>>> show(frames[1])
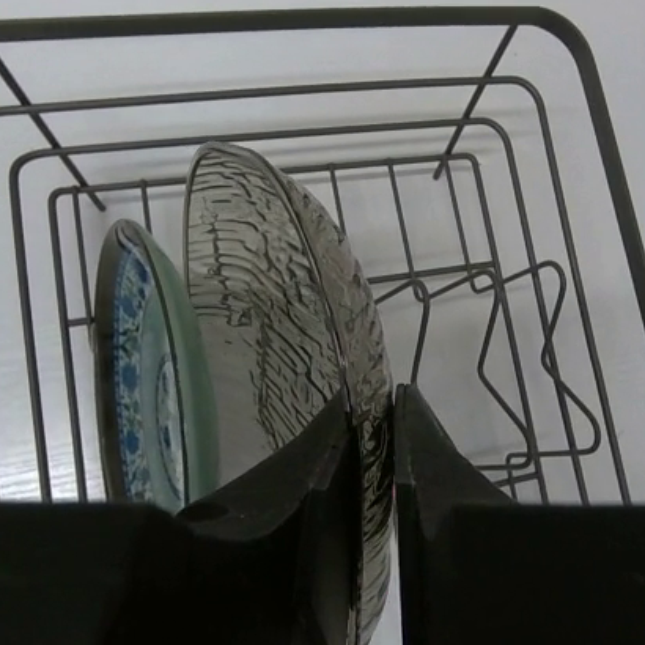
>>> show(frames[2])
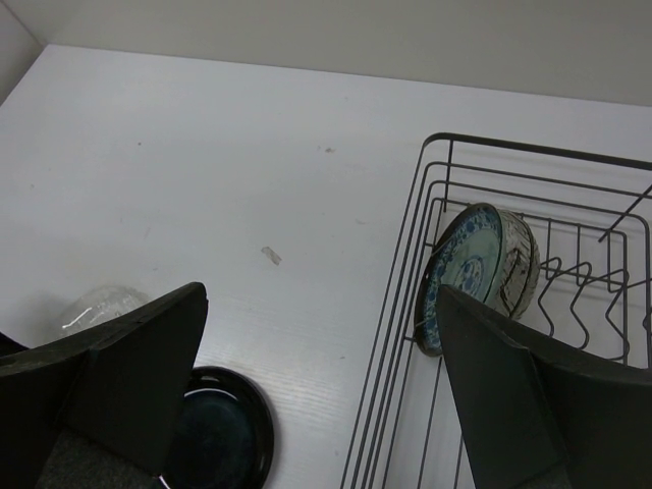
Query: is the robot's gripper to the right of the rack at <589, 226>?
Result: nope
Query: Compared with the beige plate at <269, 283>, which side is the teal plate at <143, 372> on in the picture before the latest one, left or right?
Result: left
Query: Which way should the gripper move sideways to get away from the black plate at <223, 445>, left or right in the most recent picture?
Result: right
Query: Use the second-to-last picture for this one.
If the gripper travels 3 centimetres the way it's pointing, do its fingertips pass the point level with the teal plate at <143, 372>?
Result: nope
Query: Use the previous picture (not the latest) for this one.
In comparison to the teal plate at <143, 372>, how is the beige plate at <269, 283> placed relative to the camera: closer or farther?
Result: closer
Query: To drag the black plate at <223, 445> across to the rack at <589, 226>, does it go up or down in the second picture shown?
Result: up
